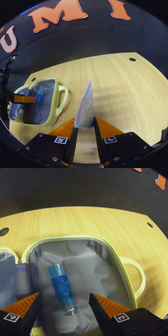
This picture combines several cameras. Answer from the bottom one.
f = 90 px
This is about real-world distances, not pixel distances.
The direct distance between the point at (48,242) and the point at (55,312) works out to 21 cm.
From where the picture was taken, the suitcase at (83,271) is about 27 cm away.
The photo places the point at (48,242) at a depth of 24 cm.
